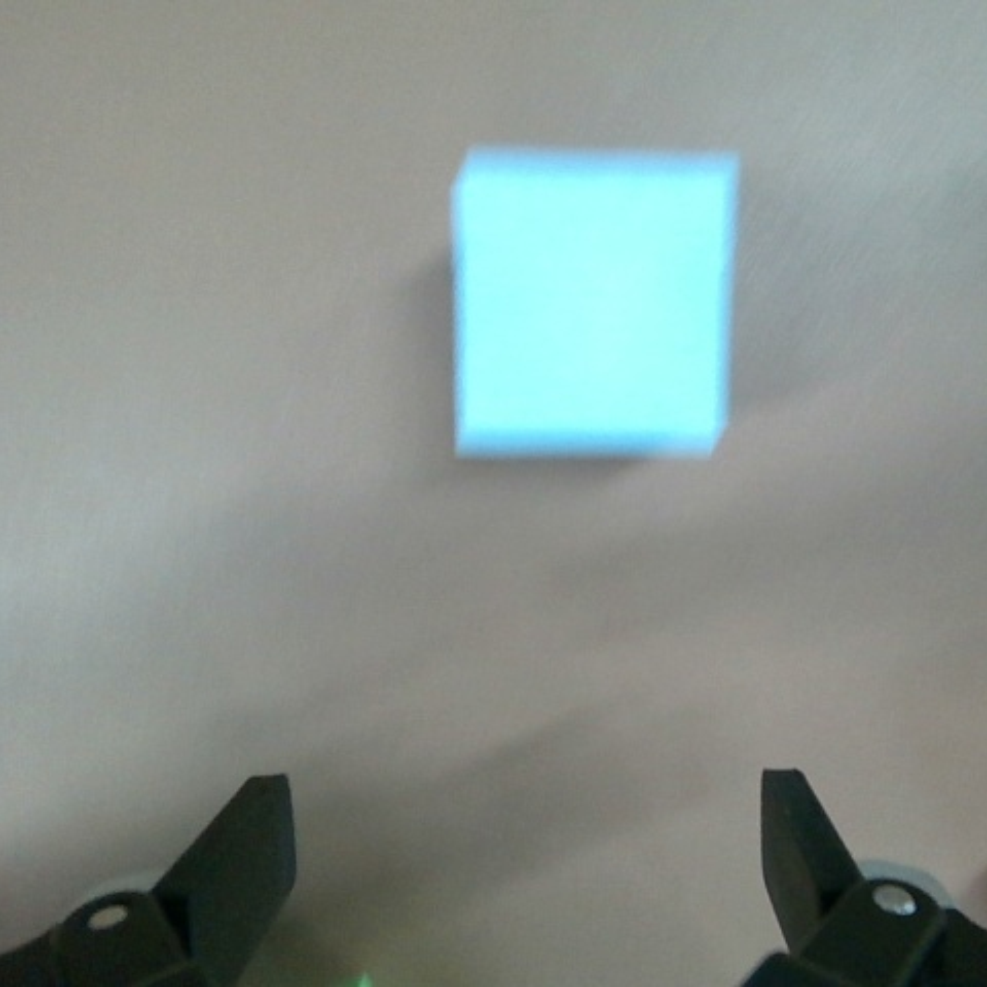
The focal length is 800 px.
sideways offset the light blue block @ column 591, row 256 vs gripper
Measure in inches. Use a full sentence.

Centering the tool tip on the light blue block @ column 591, row 256 calls for a sideways translation of 0.5 inches right.

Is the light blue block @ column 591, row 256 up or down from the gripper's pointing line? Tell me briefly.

Go up.

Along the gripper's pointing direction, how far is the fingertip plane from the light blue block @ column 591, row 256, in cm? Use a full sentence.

The gripper's remaining advance to be level with the light blue block @ column 591, row 256 is 2.4 centimeters.

